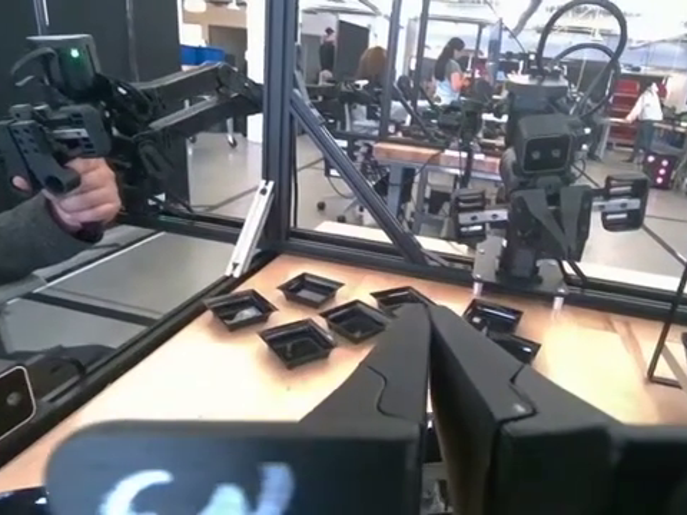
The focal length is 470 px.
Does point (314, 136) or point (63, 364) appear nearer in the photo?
point (63, 364)

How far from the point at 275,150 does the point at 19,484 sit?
46.1 centimetres

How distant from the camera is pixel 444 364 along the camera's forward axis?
8.8cm

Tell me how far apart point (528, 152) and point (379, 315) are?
232 mm

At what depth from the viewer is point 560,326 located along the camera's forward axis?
54.1 cm

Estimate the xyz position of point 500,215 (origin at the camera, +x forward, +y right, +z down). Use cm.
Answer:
(49.1, 17.0, -4.6)

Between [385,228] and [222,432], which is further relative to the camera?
[385,228]

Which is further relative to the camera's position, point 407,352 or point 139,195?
point 139,195

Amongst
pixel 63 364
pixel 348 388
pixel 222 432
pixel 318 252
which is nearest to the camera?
pixel 222 432

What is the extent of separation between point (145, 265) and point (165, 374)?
7.025 feet

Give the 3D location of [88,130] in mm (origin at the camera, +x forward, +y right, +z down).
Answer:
(530, -278, -139)

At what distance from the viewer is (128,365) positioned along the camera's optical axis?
43.2cm

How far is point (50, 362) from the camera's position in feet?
1.216

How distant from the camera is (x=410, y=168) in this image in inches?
70.48

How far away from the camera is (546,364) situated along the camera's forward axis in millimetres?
464

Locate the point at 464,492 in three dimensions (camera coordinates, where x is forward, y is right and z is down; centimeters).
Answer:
(7.9, 2.1, 4.1)

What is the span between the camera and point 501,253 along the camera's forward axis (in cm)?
60.8

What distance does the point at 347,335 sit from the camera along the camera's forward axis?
487mm

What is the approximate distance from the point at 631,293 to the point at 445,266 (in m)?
0.259

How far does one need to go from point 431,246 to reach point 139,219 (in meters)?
0.463

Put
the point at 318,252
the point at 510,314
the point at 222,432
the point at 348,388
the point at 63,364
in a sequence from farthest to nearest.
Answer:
the point at 318,252 > the point at 510,314 > the point at 63,364 > the point at 348,388 > the point at 222,432

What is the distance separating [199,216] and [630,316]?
25.43 inches

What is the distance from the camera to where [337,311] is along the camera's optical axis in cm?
52.7
